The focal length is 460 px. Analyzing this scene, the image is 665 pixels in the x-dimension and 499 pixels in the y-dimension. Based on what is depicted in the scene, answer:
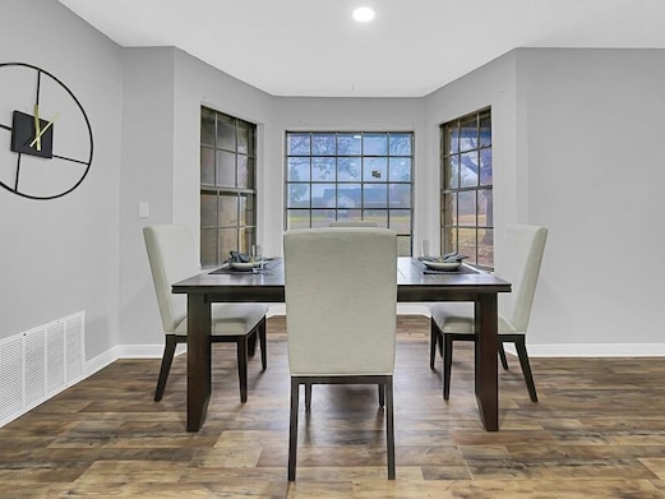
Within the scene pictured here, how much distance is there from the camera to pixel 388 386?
72.2 inches

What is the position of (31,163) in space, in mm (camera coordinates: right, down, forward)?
(-1642, -468, 2650)

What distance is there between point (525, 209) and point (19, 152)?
324 cm

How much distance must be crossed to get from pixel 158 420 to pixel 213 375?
723 millimetres

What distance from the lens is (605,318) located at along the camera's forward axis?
3435 millimetres

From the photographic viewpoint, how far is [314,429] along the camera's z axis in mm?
2256

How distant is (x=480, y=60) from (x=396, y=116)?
1256mm

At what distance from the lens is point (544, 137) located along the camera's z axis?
11.2ft

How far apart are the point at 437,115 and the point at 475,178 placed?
0.83 meters

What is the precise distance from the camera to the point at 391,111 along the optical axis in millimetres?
4826

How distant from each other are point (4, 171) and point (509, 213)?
3228 millimetres

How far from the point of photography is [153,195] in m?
3.58

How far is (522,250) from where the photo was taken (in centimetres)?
250

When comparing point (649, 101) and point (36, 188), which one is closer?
point (36, 188)

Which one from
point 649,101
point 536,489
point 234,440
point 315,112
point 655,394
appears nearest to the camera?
point 536,489

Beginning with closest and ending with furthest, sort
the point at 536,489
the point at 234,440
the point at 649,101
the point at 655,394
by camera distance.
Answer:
the point at 536,489 → the point at 234,440 → the point at 655,394 → the point at 649,101

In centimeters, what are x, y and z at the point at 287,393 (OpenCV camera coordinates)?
(-26, 85, 275)

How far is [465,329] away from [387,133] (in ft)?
9.76

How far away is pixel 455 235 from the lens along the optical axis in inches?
178

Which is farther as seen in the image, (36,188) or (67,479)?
(36,188)

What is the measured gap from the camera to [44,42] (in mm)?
2749

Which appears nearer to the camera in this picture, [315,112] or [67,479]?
[67,479]

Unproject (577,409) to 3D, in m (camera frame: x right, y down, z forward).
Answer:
(1.32, 0.86, 2.41)
